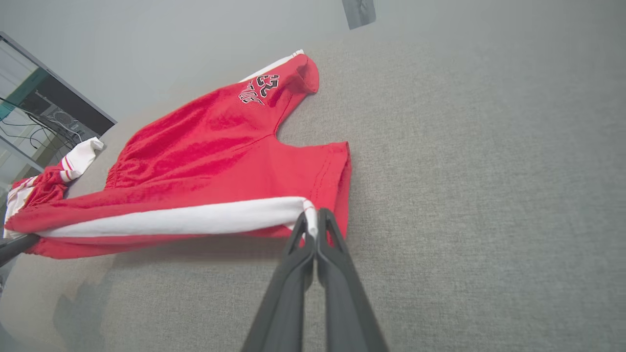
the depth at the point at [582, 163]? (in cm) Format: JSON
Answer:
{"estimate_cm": 14.3}
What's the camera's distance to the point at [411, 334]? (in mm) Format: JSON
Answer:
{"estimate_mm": 135}
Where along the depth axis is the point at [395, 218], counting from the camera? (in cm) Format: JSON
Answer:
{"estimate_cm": 17.3}
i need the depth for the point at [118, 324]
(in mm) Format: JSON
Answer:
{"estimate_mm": 237}
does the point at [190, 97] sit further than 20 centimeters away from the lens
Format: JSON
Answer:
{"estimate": true}
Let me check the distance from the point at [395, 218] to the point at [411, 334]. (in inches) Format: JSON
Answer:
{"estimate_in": 2.9}
